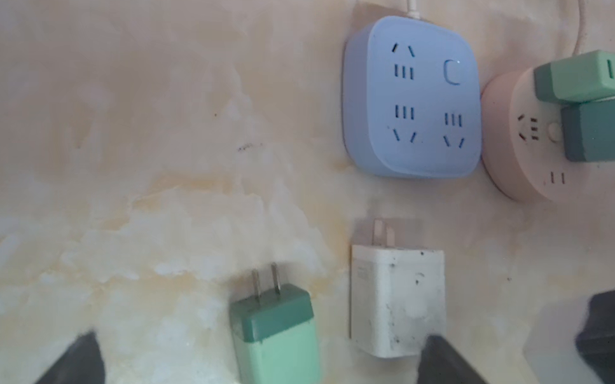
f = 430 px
Which of the green plug seen at (275, 347) and the blue power strip seen at (411, 96) is the camera farther from?
(a) the blue power strip
(b) the green plug
a
depth of the scuffed white plug seen at (395, 304)
(a) 27.0 cm
(b) 15.3 cm
a
How far do you reckon the round pink socket seen at (528, 145) is from the green plug seen at (275, 347)?
(a) 23.4 cm
(b) 41.5 cm
a
